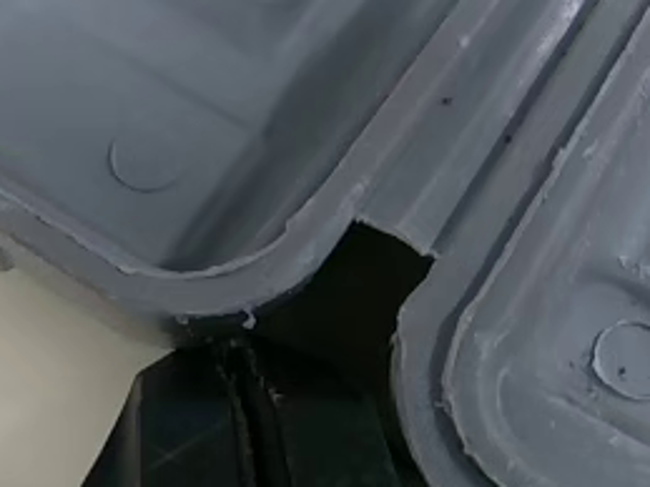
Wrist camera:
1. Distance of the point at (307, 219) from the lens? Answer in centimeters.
8.2 centimetres
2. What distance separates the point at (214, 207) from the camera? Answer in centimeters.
10.3 centimetres
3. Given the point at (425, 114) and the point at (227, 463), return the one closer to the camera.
the point at (227, 463)
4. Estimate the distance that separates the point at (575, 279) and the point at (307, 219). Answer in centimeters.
2.9 centimetres
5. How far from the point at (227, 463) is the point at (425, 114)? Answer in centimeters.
3.6 centimetres
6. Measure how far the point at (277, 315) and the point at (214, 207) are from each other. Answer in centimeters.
2.4 centimetres
